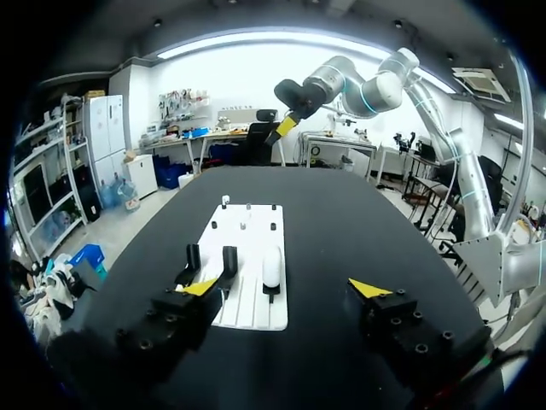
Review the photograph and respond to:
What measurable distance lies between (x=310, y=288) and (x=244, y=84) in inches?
127.45

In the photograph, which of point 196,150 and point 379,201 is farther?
point 196,150

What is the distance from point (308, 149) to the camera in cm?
227.2

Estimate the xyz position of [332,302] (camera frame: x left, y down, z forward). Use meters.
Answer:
(-0.064, 0.121, 0.222)

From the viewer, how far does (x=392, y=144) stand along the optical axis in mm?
2730

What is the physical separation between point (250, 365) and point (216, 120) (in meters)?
3.305

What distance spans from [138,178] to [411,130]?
4869 mm

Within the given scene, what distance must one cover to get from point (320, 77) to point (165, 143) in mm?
2886

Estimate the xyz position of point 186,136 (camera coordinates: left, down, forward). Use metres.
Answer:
(1.615, -1.285, 2.413)

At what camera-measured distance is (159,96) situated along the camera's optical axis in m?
2.303

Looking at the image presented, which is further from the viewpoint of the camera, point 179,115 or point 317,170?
point 179,115

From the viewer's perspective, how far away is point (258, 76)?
91.98 inches

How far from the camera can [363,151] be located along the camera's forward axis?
97.24 inches

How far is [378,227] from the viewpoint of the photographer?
38.7 cm

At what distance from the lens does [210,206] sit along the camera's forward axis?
440 millimetres

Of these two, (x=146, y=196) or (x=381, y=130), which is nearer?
(x=146, y=196)

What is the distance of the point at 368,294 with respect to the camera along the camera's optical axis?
84mm

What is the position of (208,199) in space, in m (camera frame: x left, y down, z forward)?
(0.215, -0.044, 0.472)

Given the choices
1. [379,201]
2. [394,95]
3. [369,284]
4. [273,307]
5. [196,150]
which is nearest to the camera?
[273,307]

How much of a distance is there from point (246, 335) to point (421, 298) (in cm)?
27.1

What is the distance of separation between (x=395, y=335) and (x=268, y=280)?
16.8 centimetres

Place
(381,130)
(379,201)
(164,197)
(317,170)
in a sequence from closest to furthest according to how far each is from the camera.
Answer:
(379,201)
(317,170)
(164,197)
(381,130)

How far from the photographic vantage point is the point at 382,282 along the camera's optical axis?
0.816 ft
